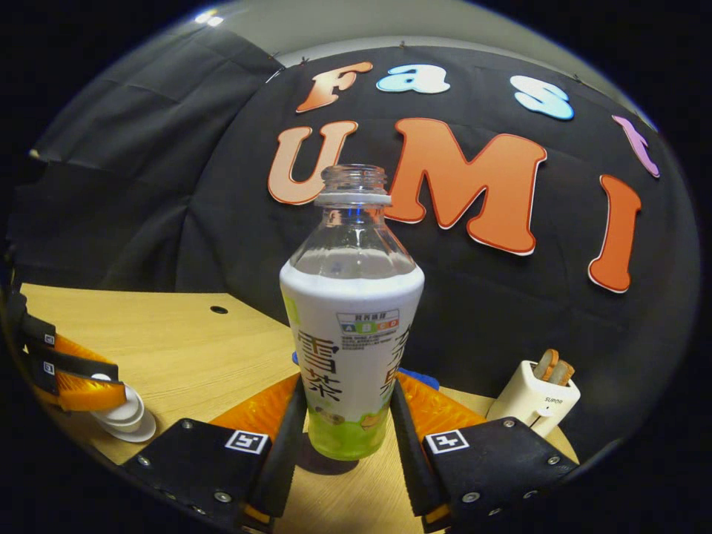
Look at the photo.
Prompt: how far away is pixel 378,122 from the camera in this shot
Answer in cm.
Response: Close to 48.4 centimetres.

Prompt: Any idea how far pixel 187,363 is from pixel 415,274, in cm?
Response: I'd say 41.1 centimetres.

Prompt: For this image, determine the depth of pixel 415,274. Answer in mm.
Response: It's 87 millimetres away.

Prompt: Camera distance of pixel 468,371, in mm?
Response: It's about 410 millimetres away.

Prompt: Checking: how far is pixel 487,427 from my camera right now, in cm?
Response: I'd estimate 6.3 centimetres.

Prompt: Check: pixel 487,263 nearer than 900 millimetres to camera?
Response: yes

